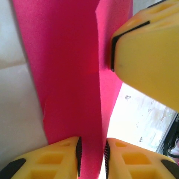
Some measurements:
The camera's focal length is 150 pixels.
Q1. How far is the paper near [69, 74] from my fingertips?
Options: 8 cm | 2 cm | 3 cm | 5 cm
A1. 5 cm

